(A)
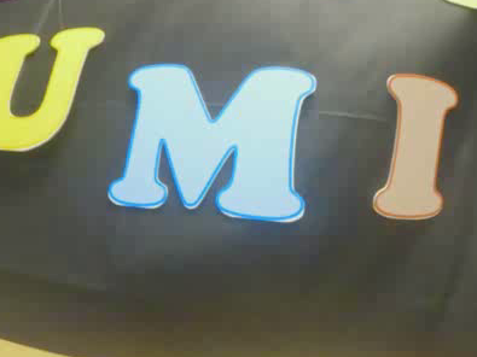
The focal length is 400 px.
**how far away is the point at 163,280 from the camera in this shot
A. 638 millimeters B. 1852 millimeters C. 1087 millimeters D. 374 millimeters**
A

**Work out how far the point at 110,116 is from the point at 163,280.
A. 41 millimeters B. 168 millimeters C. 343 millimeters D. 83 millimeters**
C

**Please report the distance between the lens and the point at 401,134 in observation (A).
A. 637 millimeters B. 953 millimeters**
A

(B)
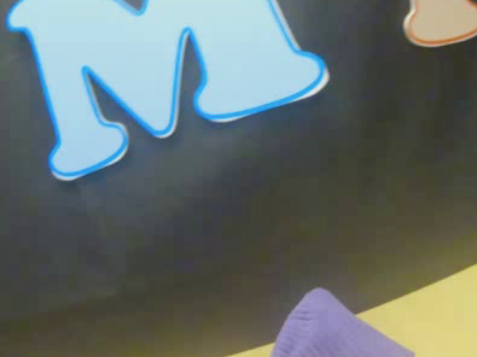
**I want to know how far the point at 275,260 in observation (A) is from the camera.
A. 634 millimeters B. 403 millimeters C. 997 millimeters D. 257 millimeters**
A

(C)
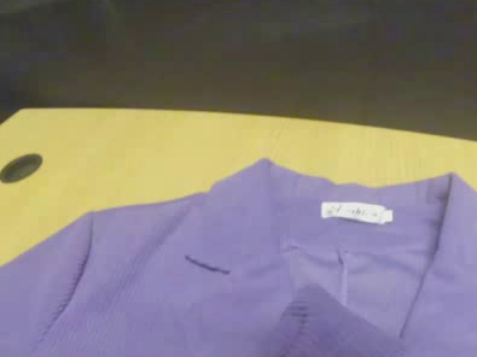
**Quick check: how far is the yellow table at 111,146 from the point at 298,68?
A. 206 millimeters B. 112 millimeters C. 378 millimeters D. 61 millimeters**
A

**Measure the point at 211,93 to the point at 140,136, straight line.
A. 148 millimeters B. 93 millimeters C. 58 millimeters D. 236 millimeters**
B

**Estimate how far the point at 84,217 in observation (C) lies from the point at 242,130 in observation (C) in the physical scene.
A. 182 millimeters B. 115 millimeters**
A

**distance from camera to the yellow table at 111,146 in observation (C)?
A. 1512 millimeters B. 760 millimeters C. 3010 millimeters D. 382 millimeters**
D

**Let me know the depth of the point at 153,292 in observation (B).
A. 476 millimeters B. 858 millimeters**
A

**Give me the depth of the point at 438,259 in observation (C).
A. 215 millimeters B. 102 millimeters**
A

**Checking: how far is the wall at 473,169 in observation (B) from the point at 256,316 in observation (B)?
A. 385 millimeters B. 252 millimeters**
A

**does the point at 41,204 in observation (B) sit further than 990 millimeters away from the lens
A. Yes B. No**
B

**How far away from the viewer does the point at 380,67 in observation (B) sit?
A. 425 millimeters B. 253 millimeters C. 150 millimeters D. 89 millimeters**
A

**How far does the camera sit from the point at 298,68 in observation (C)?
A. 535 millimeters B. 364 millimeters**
B

